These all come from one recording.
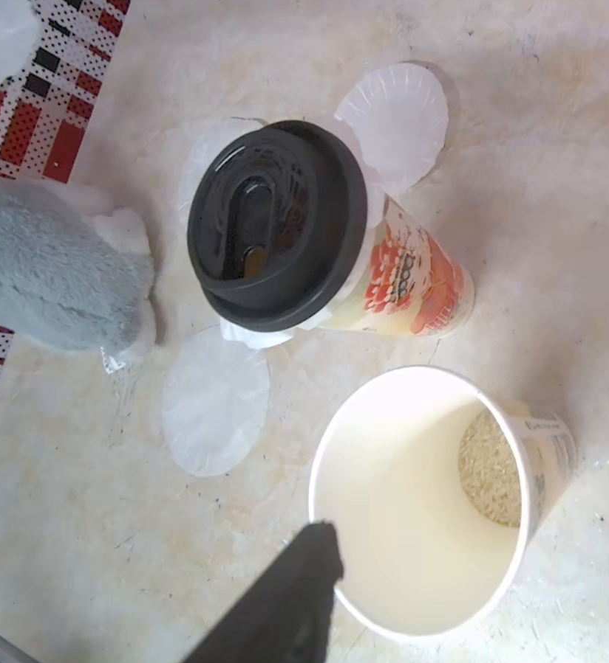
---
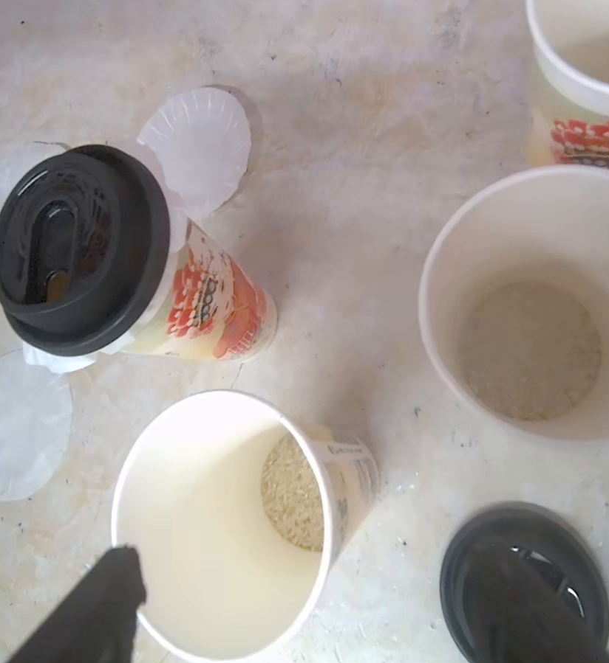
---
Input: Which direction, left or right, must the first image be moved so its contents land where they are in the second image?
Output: left
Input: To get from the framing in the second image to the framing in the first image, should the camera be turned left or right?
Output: left
